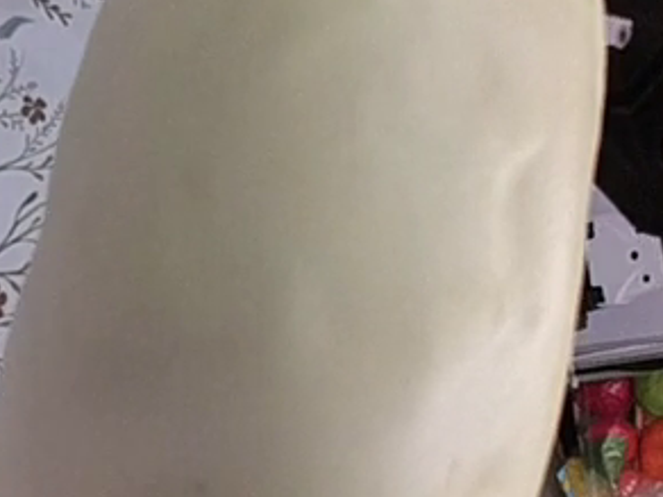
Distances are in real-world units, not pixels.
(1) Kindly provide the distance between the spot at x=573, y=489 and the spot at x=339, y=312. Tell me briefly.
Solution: I'd say 36.4 in.
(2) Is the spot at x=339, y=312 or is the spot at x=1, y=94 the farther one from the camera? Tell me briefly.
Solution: The spot at x=1, y=94 is more distant.
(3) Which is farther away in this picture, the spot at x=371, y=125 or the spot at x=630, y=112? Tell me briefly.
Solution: That's the spot at x=630, y=112.
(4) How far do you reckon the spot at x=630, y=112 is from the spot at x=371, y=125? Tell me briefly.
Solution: The distance is about 4.1 in.
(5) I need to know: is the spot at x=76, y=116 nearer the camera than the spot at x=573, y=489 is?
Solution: Yes.
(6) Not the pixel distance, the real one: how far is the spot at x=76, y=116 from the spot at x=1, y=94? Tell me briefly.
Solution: roughly 10.1 in
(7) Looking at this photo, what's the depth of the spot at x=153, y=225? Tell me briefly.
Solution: About 2.6 in from the camera.
